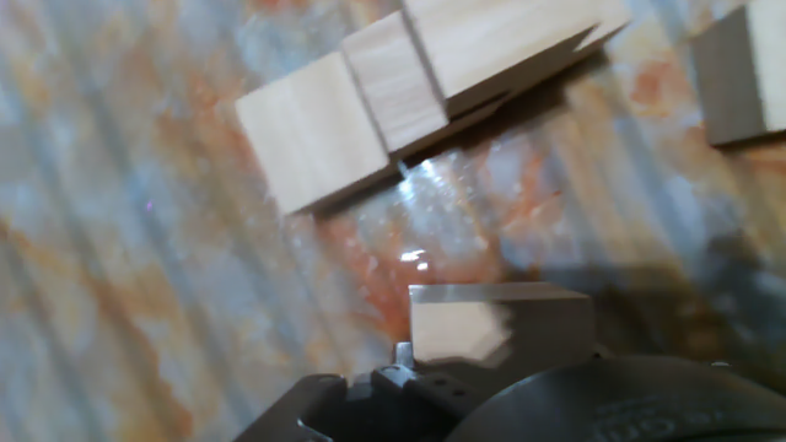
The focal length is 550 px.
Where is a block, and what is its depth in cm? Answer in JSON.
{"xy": [307, 123], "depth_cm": 26.8}
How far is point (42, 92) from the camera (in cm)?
34.0
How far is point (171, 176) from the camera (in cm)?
33.5
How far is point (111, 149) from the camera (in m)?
0.337
